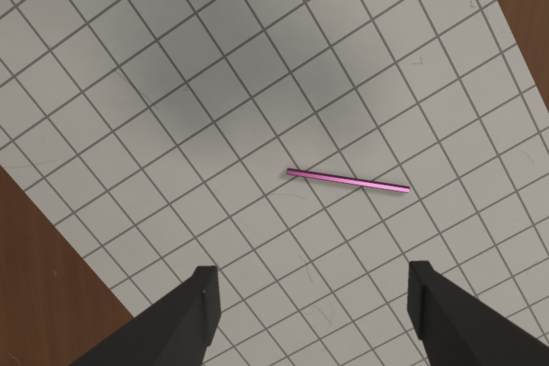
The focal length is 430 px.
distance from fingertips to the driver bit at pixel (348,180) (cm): 10
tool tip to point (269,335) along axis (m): 0.10
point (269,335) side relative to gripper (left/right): left
